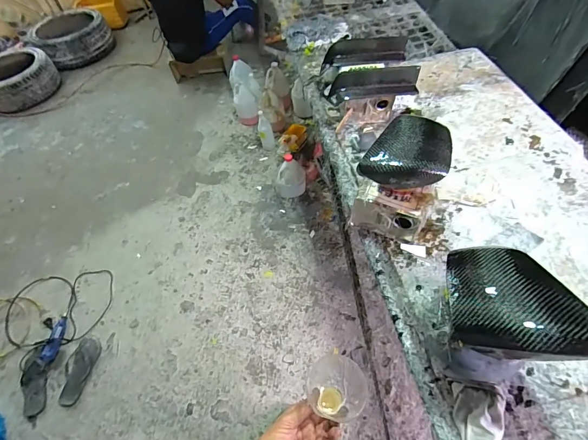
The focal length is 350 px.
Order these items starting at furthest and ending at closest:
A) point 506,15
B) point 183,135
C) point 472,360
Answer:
point 183,135, point 506,15, point 472,360

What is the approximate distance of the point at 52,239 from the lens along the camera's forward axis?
1.86 meters

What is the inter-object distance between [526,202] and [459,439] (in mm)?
592

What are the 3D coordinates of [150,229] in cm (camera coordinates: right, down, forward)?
(-76.4, 5.0, 186.6)

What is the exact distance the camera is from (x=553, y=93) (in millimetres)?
1648

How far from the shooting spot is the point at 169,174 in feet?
6.79

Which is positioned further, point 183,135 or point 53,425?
point 183,135

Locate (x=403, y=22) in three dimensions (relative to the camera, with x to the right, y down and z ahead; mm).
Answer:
(459, -831, 1479)

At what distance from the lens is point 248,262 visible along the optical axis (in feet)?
5.56

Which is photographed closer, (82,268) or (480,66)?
(480,66)

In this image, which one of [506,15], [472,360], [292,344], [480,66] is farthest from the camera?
[506,15]

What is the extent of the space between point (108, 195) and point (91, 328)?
0.80m

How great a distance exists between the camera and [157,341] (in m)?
1.51

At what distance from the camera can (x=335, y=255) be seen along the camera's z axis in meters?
1.67

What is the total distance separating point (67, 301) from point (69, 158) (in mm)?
1019

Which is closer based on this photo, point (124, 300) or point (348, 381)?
point (348, 381)

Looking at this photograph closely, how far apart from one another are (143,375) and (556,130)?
1.69m

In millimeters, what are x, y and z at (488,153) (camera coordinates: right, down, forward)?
(553, -191, 1001)

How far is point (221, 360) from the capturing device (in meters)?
1.44

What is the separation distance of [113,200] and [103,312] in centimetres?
68.3

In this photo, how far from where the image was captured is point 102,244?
1837 millimetres

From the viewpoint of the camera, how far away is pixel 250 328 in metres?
1.51

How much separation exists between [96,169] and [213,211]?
84.2 cm
